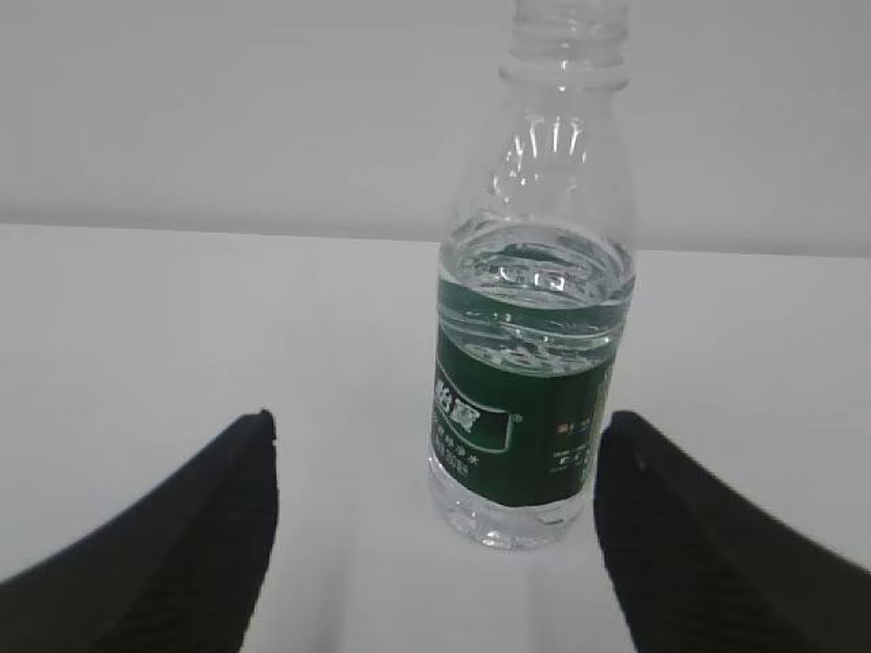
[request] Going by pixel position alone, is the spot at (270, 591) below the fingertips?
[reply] Yes.
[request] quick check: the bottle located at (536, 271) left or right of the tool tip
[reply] I'd say right.
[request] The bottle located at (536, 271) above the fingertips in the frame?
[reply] Yes.
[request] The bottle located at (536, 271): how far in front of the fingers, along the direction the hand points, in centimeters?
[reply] Around 7.2 centimeters forward.
